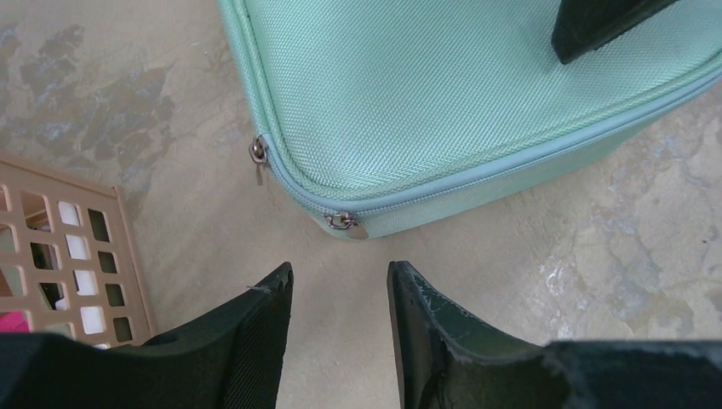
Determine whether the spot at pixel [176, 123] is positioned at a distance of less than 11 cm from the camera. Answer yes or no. No.
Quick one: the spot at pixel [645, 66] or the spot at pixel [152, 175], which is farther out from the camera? spot at pixel [152, 175]
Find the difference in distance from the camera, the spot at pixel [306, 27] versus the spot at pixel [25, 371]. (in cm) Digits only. 13.4
